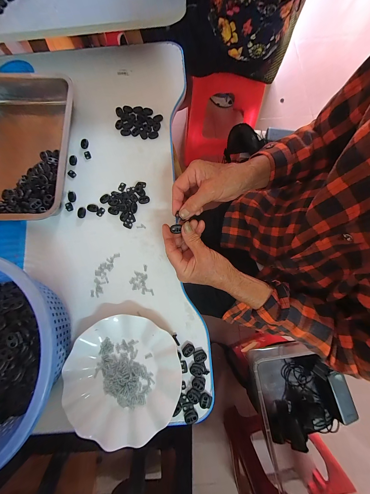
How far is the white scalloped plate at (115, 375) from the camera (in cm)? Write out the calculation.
Edge pixels: (117, 315), (117, 450)
Physical span ~ 21.8 cm
Span in pixels = 450 - 315 = 135 px
Focal length ~ 190 px
Depth = focal length * physical span / span in pixels = 190 * 21.8 / 135 = 30.7 cm
